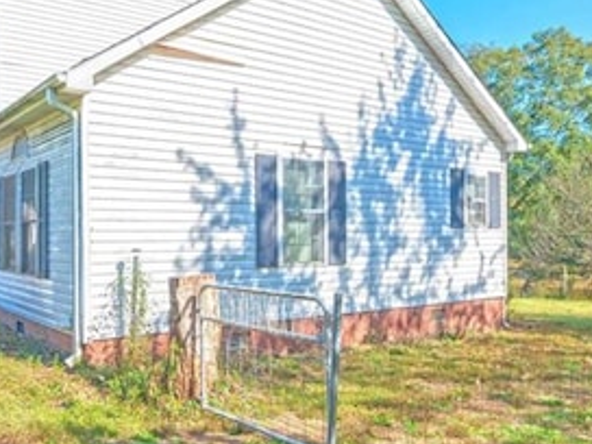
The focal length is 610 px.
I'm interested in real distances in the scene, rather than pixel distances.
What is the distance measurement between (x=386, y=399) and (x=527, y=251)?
65.2 ft

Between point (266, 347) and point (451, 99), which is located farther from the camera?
point (451, 99)

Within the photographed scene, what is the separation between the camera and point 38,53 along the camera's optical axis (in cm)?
1053

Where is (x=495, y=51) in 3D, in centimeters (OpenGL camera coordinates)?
(981, 862, -3142)

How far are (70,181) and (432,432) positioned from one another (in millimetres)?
4772

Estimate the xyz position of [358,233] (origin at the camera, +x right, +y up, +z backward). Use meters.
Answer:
(0.89, -0.16, -9.32)

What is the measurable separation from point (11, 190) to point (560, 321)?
36.2ft

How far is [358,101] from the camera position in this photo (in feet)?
30.6

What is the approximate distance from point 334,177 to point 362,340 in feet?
8.29

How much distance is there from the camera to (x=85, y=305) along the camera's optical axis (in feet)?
22.4

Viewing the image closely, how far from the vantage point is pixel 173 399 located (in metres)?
5.73

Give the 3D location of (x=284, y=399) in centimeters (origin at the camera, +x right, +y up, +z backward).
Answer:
(-15, -178, -624)

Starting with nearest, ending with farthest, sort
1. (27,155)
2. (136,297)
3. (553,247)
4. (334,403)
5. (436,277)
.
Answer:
(334,403) < (136,297) < (27,155) < (436,277) < (553,247)

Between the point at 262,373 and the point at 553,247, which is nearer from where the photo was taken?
the point at 262,373

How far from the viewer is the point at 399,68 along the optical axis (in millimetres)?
9928

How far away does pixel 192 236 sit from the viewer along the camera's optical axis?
765cm

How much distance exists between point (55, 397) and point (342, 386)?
9.89 feet

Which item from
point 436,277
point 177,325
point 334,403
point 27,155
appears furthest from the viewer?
point 436,277

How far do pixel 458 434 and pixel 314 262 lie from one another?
3863mm

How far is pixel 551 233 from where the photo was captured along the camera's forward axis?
2375 centimetres

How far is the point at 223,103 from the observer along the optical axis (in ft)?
26.0

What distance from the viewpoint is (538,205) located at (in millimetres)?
25821

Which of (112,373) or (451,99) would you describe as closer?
(112,373)
